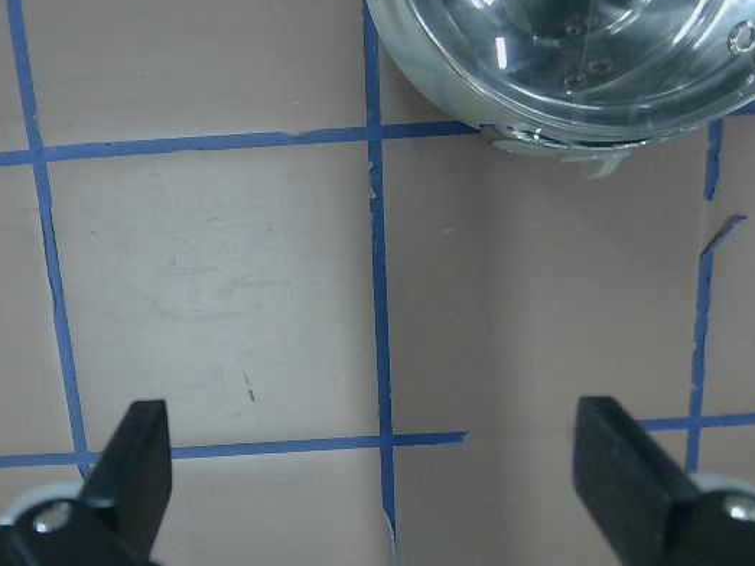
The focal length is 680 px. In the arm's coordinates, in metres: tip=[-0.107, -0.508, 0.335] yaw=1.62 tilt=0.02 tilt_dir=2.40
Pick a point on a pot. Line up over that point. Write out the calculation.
Pot: at (581, 33)
Where the gripper would land: (341, 217)
Offset right in the picture ≈ 0.147 m
Offset up in the picture ≈ 0.119 m
Picture right, in the arm's axes = (cos(yaw), sin(yaw)) = (cos(1.62), sin(1.62)) = (-0.049, 0.999)
Picture up, in the arm's axes = (-sin(yaw), cos(yaw)) = (-0.999, -0.049)
Move = offset right × picture right + offset up × picture up = 0.147 × (-0.049, 0.999) + 0.119 × (-0.999, -0.049) = (-0.126, 0.141) m
Goal = tip + move = (-0.107, -0.508) + (-0.126, 0.141) = (-0.233, -0.367) m
Distance to move = √((-0.126)² + 0.141²) = 0.189 m
Already lined up (within 0.02 m)? 0.189 ≥ 0.02, so no
